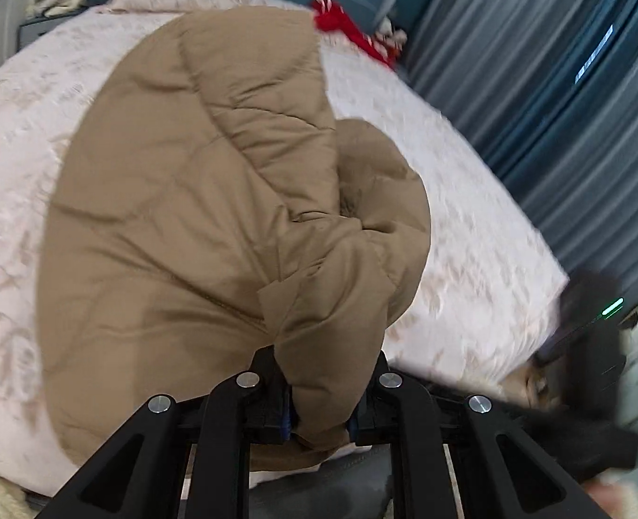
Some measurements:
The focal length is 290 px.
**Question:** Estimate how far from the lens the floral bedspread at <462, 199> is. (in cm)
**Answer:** ~63.5cm

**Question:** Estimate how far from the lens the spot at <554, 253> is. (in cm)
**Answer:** ~110.0cm

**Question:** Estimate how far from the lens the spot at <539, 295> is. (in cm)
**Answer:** ~55.6cm

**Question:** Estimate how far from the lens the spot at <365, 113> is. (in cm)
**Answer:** ~71.4cm

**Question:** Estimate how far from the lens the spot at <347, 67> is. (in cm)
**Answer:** ~100.4cm

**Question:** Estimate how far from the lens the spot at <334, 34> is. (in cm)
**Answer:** ~118.6cm

